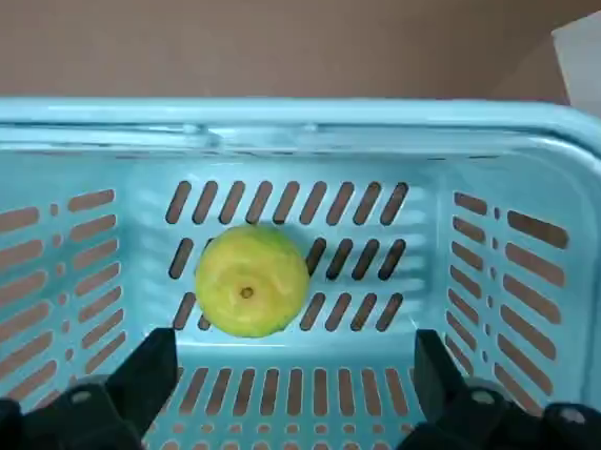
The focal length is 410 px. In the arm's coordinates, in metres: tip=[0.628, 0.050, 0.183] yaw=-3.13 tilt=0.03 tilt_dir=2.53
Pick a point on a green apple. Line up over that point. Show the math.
Green apple: pixel (252, 280)
Spot straight below the gripper: (307, 233)
Error right in the picture ~ -0.037 m
Error up in the picture ~ -0.018 m
Picture right, in the arm's axes = (cos(yaw), sin(yaw)) = (cos(-3.13), sin(-3.13)) = (-1.000, -0.012)
Picture up, in the arm's axes = (-sin(yaw), cos(yaw)) = (0.012, -1.000)
Move = error right * picture right + error up * picture up = -0.037 * (-1.000, -0.012) + (-0.018) * (0.012, -1.000) = (0.037, 0.018) m
Goal = tip + move = (0.628, 0.050) + (0.037, 0.018) = (0.665, 0.068) m
Length of the move = sqrt(0.037**2 + 0.018**2) = 0.041 m
Already lined up (within 0.02 m)? 0.041 >= 0.02, so no
